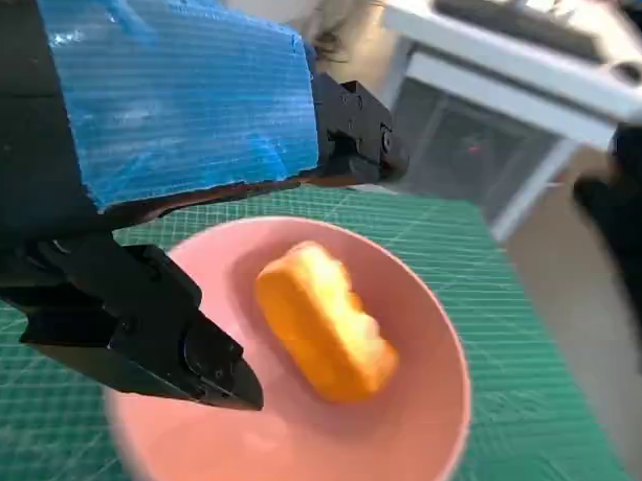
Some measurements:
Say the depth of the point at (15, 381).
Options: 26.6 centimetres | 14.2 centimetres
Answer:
26.6 centimetres
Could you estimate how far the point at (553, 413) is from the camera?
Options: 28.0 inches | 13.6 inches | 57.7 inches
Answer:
13.6 inches
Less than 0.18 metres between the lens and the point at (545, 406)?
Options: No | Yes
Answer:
No
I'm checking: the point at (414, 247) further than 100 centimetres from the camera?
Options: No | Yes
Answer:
No
